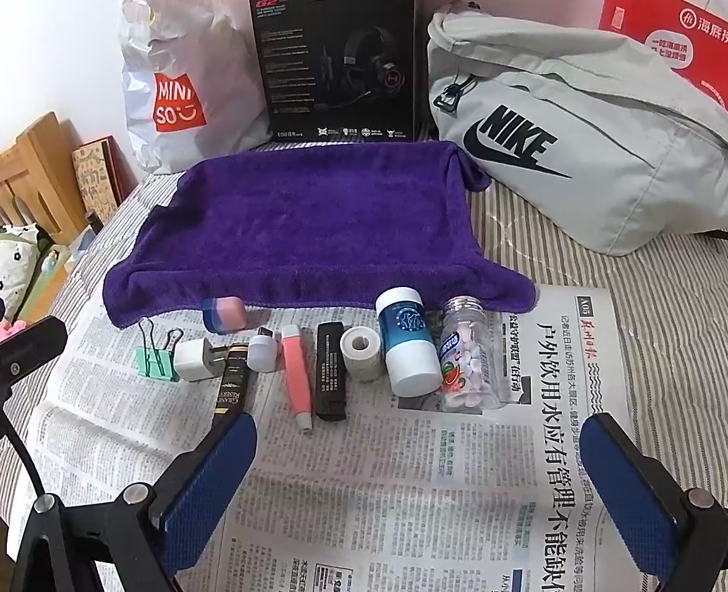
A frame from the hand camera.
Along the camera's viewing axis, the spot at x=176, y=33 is 33.1 centimeters out.
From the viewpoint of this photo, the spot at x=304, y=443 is 24.7 centimeters away.
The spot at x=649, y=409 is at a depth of 22.2 centimeters.
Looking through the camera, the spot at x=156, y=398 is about 28.1 centimeters away.
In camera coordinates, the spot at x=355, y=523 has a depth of 20.1 centimeters.
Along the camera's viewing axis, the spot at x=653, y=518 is 5.3 centimeters out.
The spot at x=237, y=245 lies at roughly 38.1 centimeters from the camera.
